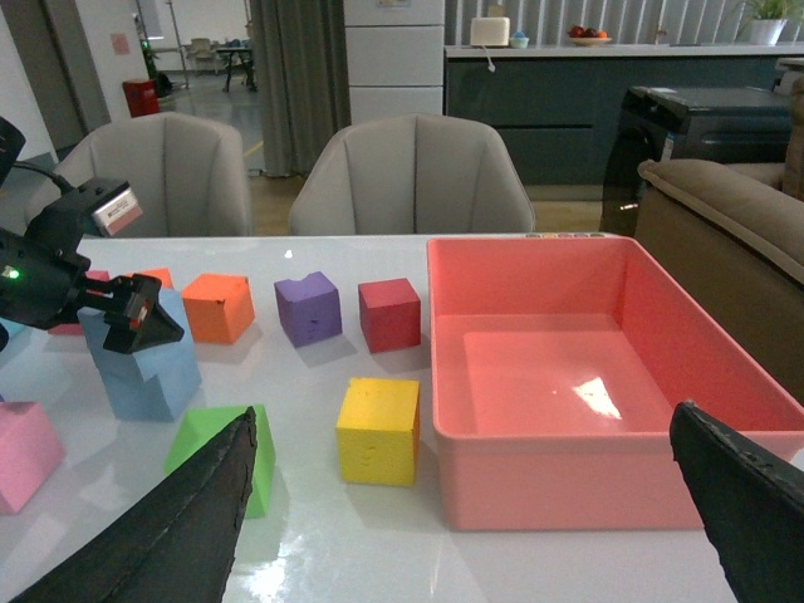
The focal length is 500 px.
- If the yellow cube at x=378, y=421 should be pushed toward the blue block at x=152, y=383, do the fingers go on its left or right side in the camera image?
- right
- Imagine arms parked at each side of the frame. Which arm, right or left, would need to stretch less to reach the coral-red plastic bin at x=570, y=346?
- right
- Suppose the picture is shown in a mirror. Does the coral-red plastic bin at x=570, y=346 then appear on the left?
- yes
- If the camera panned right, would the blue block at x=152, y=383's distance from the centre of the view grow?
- yes
